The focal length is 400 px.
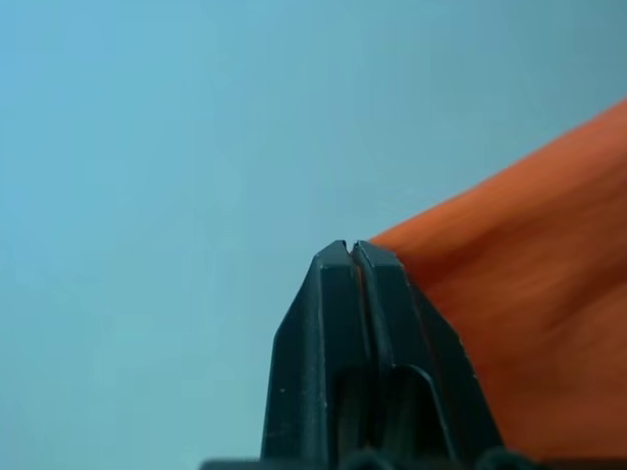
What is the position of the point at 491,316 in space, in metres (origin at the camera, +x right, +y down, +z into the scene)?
(0.040, 0.018, 0.091)

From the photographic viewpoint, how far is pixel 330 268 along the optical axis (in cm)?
7.9

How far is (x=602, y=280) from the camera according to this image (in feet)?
0.290

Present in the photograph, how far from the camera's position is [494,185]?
8.8cm

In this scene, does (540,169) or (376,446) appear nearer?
(376,446)

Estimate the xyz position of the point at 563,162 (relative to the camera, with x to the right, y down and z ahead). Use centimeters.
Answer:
(5.3, -1.5, 8.5)

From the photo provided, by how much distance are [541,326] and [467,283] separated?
0.019 m

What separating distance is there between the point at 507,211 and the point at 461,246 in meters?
0.012

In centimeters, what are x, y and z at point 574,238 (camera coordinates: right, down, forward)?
(5.7, 0.1, 8.7)

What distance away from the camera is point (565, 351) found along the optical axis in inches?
3.55

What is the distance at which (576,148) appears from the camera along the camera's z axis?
3.34 inches

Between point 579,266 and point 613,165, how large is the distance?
0.022m

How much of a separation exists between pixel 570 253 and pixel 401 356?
5.1 centimetres

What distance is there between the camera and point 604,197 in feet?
0.276

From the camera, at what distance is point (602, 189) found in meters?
0.084

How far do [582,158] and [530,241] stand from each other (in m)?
0.020

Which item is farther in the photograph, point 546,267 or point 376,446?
point 546,267

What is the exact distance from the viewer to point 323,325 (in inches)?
2.61

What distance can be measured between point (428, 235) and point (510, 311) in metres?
0.025

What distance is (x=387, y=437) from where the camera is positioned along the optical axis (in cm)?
6.3
